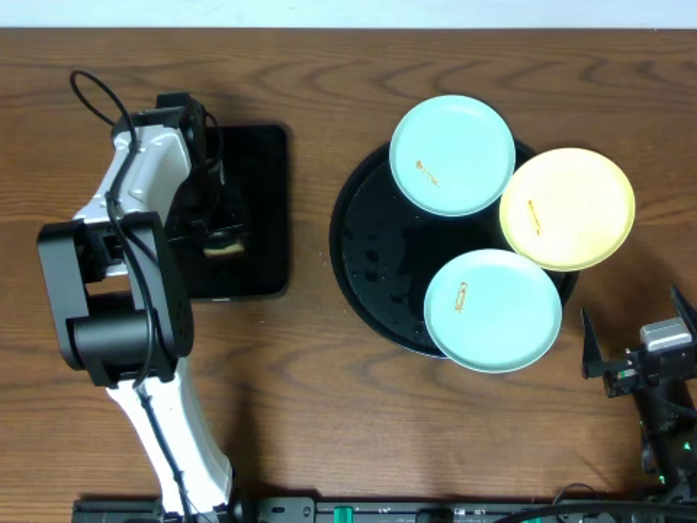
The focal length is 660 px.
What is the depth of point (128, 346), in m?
0.533
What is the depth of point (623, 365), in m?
0.695
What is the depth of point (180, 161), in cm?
67.8
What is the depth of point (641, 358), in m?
0.694
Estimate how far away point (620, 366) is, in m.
0.695
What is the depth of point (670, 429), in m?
0.669
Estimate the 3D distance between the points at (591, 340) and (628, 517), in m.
0.194
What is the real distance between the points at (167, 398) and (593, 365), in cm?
42.7
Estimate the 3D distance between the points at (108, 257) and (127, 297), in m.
0.038
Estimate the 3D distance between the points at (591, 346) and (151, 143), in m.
0.501
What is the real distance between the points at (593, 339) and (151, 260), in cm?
46.3
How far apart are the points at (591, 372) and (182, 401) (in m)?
0.418
